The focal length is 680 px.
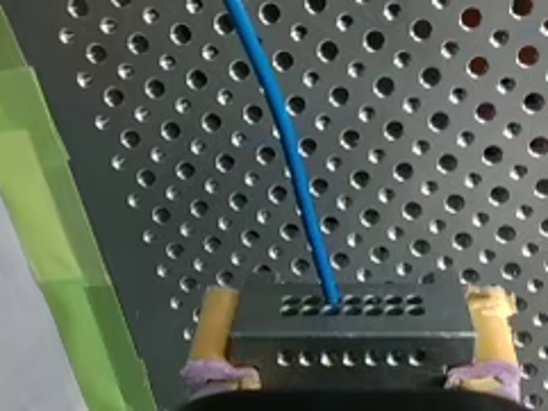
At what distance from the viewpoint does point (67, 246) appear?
1.178 ft

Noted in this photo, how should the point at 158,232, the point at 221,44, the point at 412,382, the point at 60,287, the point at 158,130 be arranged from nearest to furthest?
the point at 412,382, the point at 221,44, the point at 158,130, the point at 158,232, the point at 60,287

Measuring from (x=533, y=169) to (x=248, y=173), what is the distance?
0.423ft

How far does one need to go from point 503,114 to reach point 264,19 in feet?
0.36

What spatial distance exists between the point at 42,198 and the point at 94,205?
0.03 metres

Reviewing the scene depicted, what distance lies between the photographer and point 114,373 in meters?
0.39

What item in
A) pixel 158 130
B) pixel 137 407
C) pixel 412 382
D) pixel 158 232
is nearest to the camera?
pixel 412 382

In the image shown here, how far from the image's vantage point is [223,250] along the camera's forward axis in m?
0.34

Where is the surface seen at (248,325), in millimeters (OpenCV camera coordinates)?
(-4, 20, 116)

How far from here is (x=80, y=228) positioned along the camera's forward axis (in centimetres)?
35.3

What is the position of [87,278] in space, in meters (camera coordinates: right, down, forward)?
(-0.095, 0.038, 0.366)

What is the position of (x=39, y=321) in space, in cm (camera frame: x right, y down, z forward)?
(-12.6, 6.3, 38.6)

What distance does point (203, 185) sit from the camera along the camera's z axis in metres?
0.33

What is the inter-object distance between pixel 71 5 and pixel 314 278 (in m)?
0.16

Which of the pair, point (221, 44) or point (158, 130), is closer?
point (221, 44)

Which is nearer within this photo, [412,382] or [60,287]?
[412,382]

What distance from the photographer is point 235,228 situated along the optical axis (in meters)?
0.34

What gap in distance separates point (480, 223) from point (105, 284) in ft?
0.63

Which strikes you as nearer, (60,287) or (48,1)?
(48,1)

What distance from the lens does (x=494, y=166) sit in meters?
0.29

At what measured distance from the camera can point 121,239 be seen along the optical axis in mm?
350

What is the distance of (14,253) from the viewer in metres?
0.37

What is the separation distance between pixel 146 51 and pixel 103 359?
0.583 feet
